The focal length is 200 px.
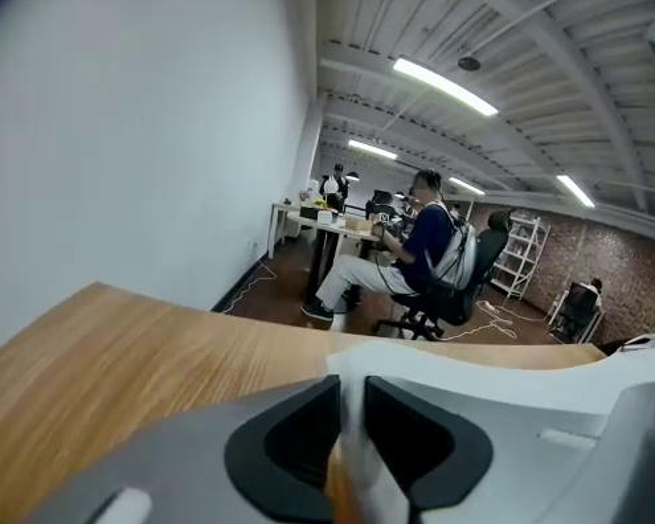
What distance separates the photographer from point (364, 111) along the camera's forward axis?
3.458 meters

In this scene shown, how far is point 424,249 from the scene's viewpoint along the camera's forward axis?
1.111 meters

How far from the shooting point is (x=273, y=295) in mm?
1841

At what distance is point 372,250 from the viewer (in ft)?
5.597

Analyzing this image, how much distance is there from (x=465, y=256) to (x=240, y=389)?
1.243 metres

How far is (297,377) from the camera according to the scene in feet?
0.514

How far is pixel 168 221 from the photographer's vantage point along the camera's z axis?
0.753 m

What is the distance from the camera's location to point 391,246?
4.139 feet

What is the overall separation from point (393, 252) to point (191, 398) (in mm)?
1263

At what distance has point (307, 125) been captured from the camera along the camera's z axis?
10.800ft

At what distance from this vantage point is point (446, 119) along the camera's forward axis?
2.912 metres

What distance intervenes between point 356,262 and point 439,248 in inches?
21.70

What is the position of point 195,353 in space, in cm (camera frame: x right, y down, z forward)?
(-12.0, 7.9, 15.3)

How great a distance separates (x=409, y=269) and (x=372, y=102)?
146.76 inches

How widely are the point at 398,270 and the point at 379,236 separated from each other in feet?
0.922

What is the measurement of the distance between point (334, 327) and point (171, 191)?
4.408ft

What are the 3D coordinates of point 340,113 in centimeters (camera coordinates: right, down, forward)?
(19.7, -292.2, 349.2)

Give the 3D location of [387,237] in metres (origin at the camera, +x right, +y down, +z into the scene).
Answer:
(0.393, -0.168, 1.297)
